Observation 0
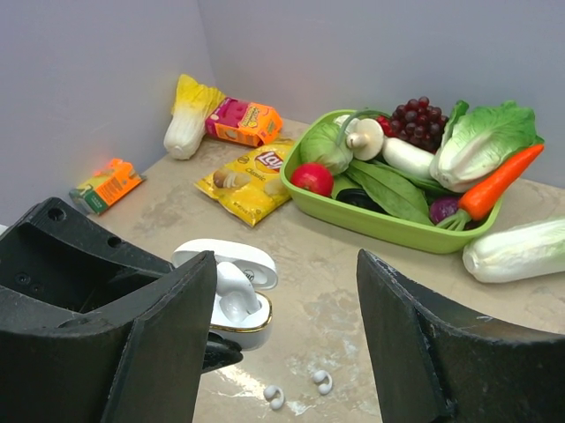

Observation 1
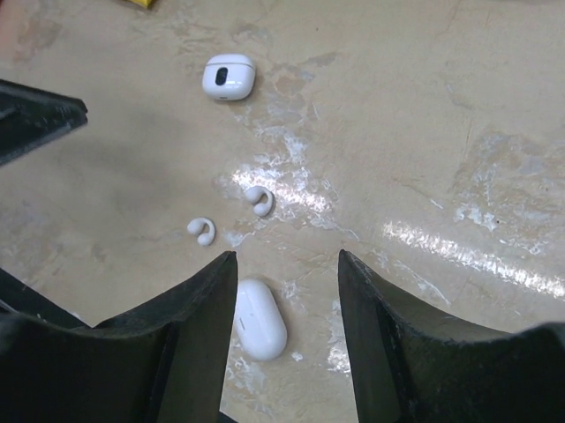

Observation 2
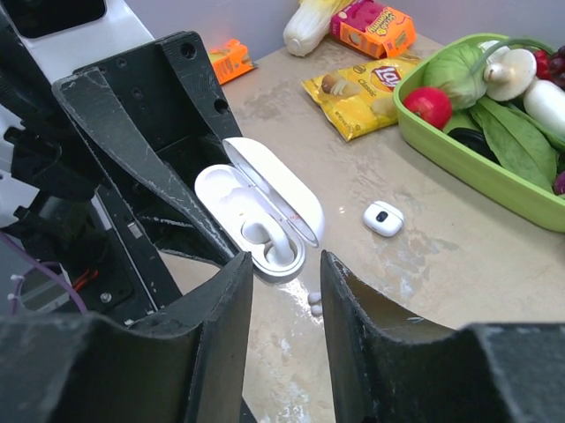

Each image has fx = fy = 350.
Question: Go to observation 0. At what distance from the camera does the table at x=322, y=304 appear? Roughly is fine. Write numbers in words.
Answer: Fifty-one centimetres.

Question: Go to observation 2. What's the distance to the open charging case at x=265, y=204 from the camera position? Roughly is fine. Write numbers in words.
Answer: Sixteen centimetres.

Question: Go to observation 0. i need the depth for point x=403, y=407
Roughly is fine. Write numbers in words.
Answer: Nine centimetres.

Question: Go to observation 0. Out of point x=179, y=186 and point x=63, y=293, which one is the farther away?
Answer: Point x=179, y=186.

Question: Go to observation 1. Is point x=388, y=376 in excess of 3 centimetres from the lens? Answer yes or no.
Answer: Yes.

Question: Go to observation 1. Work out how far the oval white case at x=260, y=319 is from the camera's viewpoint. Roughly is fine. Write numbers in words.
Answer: Twenty-seven centimetres.

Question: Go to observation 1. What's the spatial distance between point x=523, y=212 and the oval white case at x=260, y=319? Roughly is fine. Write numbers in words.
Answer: Twenty-one centimetres.

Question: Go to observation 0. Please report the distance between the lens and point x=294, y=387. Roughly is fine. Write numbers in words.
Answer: Forty-four centimetres.

